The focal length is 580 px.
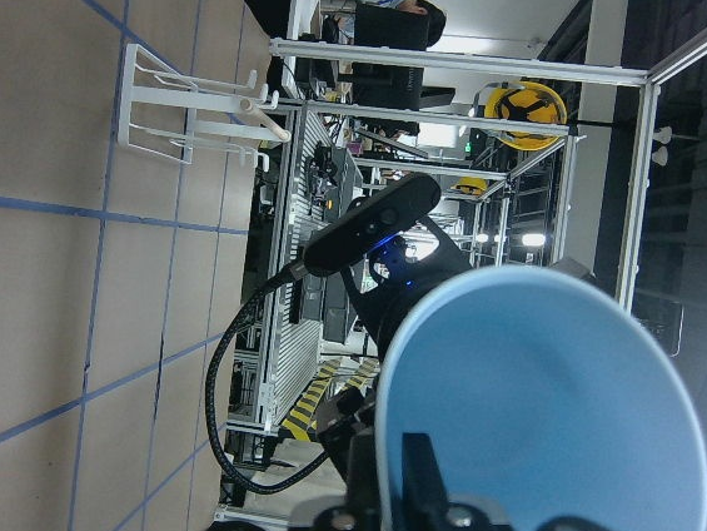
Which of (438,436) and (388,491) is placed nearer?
(388,491)

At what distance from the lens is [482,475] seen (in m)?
0.206

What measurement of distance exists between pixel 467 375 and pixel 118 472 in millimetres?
823

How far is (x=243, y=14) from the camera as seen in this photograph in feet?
3.922

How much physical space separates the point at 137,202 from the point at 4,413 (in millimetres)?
341

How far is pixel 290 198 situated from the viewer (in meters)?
2.007

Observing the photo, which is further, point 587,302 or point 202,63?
point 202,63

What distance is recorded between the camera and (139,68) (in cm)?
77.0

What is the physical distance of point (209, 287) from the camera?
1194 millimetres

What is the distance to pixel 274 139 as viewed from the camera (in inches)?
37.73

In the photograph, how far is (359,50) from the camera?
1.382 metres

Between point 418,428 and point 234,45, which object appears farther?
point 234,45

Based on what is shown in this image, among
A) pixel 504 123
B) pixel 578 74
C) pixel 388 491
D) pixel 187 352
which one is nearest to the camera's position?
pixel 388 491

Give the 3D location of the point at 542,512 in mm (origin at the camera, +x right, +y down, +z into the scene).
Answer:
(63, 83, 196)

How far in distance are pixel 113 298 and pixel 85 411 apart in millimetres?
152

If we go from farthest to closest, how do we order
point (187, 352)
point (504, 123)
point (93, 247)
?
point (504, 123)
point (187, 352)
point (93, 247)

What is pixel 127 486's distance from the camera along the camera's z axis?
914 mm

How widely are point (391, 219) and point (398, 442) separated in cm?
17.7

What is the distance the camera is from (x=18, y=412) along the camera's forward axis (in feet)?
2.014

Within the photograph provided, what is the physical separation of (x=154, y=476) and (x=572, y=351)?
98.7 centimetres

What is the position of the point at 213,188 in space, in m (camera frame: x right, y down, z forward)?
(-0.277, -0.152, 1.142)

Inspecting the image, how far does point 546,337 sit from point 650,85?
1329mm

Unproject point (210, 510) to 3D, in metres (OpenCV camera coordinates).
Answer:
(-0.347, 0.596, 1.410)
